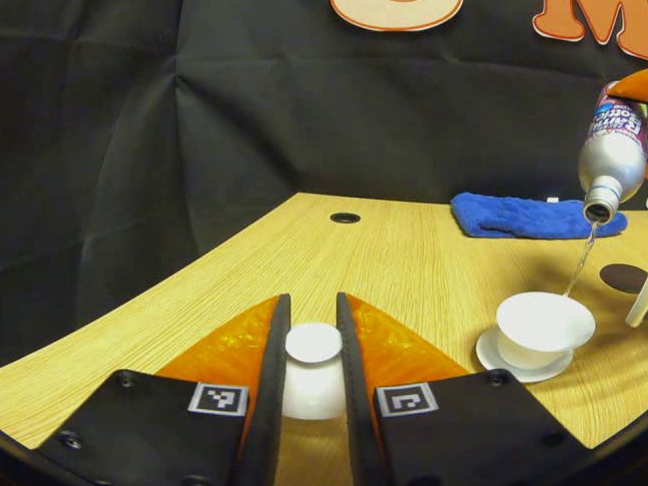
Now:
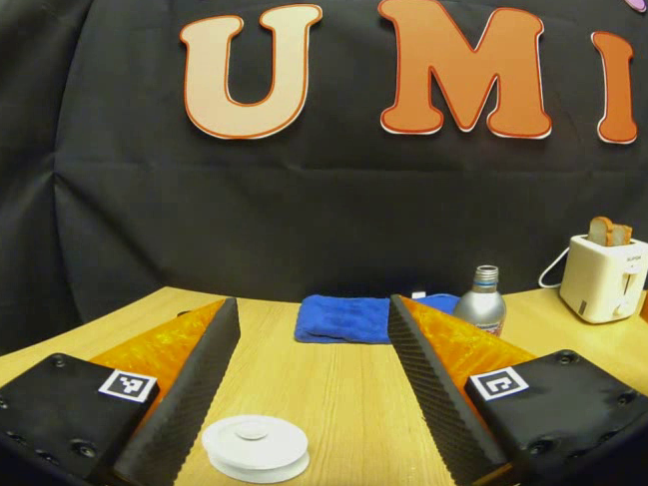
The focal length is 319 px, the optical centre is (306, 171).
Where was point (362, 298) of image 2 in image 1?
[509, 198]
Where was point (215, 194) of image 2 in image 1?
[371, 88]
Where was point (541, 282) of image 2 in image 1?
[645, 204]
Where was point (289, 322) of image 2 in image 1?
[447, 220]
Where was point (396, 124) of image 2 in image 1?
[547, 28]
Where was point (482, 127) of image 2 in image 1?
[614, 43]
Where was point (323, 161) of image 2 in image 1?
[482, 58]
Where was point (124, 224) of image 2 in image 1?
[263, 125]
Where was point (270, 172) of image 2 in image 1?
[431, 66]
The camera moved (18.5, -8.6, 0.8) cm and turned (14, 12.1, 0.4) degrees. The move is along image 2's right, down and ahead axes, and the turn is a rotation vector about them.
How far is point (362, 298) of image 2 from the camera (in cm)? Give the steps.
Same point in image 1: (509, 198)
Lens distortion: too large to triangulate
Depth by eye ~ 59.8 cm
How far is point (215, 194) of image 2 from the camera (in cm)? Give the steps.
Same point in image 1: (371, 88)
Lens distortion: too large to triangulate
Depth by eye ~ 64.5 cm
